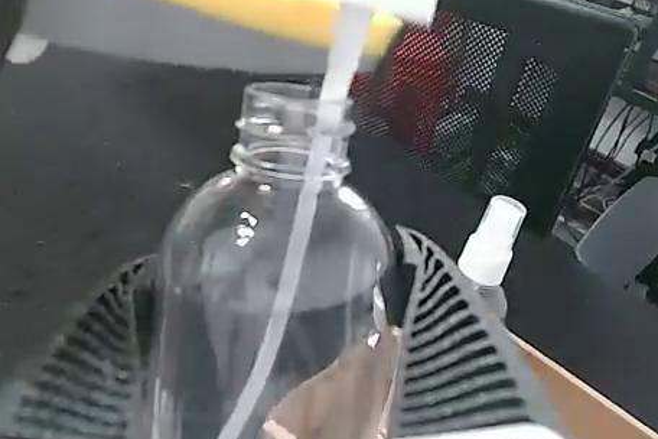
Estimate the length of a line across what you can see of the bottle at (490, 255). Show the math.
Actual size ≈ 2.3 cm
Opposite edges: (464, 250), (509, 259)
Size in the image = √((509 − 464)² + (259 − 250)²) = 46 px
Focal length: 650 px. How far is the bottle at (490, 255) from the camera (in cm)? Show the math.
Depth = focal length × actual size ÷ size in the image = 650 × 2.3 ÷ 46 = 32.5 cm
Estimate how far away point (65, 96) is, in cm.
56.7
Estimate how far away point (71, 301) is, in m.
0.385
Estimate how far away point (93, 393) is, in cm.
9.0
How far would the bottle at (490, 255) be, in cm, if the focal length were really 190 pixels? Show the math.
Depth = focal length × actual size ÷ size in the image = 190 × 2.3 ÷ 46 = 9.5 cm
